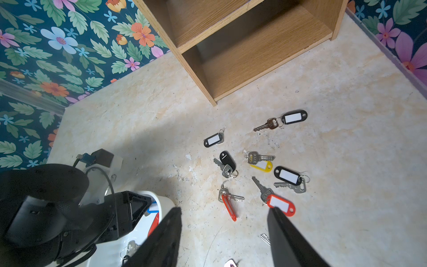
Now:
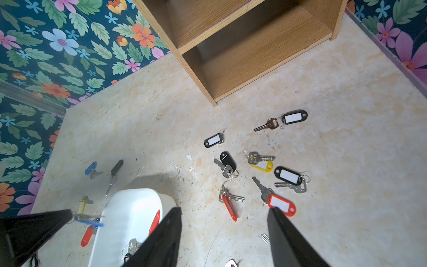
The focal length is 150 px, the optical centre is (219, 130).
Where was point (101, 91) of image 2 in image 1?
[101, 90]
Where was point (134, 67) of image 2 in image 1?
[134, 66]
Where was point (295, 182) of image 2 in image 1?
[295, 182]
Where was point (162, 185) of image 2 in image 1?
[161, 184]
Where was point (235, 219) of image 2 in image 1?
[234, 219]
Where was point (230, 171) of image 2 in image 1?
[230, 171]
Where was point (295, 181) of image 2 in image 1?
[294, 181]
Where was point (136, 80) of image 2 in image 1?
[135, 79]
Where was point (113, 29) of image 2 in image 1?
[113, 28]
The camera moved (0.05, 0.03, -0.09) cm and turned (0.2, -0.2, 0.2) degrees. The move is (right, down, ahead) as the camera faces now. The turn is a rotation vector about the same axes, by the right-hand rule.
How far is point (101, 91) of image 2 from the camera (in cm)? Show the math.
Match in image 1: (101, 90)
Lens distortion: small
Corrected for the turn = (101, 90) rotated by (-0.2, 0.2, -0.2) degrees = (102, 91)
Parallax in x = 102 − 101 = 1 px, too small to triangulate
Depth ≈ 66.7 cm
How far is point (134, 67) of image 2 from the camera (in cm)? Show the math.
Match in image 1: (134, 66)
Lens distortion: small, but non-square pixels can throw off triangulation
Depth ≈ 61.5 cm
